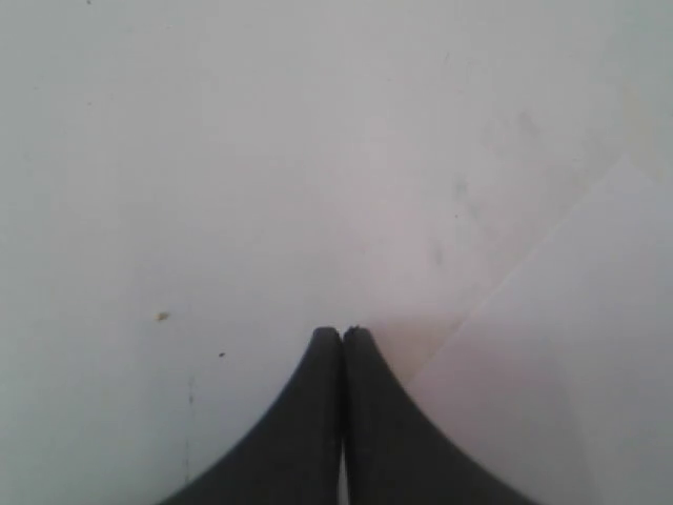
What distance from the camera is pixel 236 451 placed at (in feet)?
0.231

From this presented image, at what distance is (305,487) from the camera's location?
0.061 meters

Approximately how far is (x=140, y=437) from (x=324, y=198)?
0.242ft

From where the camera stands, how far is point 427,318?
0.145 metres

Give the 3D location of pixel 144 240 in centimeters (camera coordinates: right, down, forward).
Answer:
(-4.4, 0.3, 12.1)

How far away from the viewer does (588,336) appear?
170 millimetres

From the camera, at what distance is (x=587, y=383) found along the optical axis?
16.2cm

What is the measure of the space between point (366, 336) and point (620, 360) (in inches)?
4.32

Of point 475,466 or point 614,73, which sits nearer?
point 475,466

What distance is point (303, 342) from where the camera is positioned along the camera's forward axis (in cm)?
12.7

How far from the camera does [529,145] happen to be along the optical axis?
0.194m

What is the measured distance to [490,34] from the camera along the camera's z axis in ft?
0.689

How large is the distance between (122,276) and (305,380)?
5.6cm

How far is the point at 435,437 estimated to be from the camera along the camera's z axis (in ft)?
0.247

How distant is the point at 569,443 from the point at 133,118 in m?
0.149

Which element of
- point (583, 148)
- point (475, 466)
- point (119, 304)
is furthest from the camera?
point (583, 148)

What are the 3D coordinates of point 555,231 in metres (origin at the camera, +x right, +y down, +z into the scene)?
(0.077, 0.001, 0.182)

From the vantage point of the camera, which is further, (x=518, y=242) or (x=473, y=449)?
(x=518, y=242)

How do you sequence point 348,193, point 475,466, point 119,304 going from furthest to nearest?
point 348,193
point 119,304
point 475,466

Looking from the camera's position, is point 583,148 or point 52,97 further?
point 583,148

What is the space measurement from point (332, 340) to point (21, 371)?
65 mm

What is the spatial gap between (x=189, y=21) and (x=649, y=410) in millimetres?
187

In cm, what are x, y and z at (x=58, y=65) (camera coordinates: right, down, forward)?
(-6.9, -4.1, 13.0)
